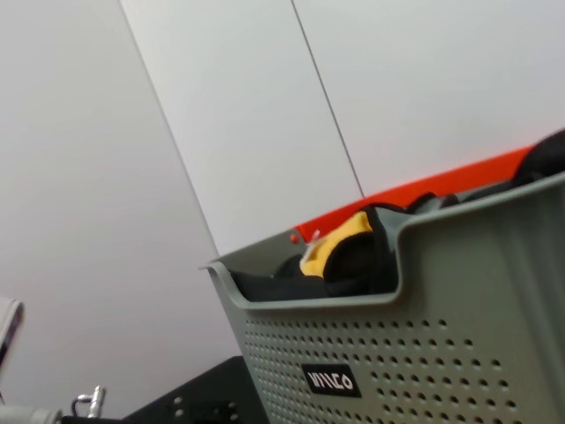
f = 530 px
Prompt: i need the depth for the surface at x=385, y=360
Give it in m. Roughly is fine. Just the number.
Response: 0.30

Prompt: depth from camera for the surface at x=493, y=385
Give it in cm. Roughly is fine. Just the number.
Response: 25

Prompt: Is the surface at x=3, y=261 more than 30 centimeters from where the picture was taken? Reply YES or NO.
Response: YES.

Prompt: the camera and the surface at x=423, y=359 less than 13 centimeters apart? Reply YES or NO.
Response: NO.

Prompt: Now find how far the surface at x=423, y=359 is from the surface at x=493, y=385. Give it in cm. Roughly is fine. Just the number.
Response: 4

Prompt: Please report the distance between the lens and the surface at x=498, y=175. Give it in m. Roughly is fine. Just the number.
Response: 0.50

